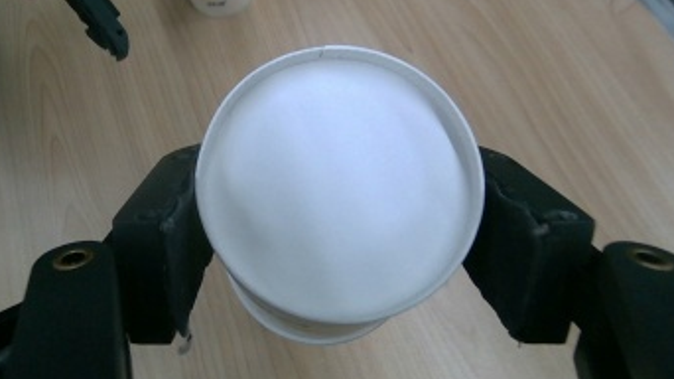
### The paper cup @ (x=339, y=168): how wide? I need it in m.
Somewhere near 0.053 metres.

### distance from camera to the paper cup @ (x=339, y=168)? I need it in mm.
I'd estimate 79 millimetres.

